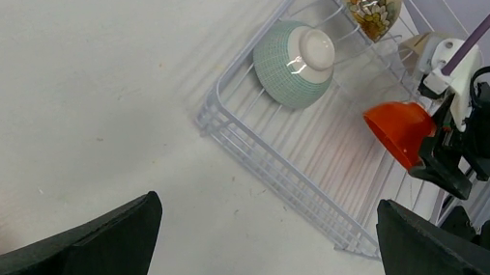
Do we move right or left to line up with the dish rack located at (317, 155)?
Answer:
Right.
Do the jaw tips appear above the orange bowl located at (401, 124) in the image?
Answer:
No.
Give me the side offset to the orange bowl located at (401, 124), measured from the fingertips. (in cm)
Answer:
Right 14.5 cm.
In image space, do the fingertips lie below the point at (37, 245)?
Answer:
No.
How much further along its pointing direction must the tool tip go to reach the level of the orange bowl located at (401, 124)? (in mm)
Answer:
Around 242 mm.
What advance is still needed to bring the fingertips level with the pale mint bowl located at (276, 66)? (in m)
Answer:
Around 0.281 m.
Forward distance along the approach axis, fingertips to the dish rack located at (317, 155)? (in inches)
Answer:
Around 10.0 in.
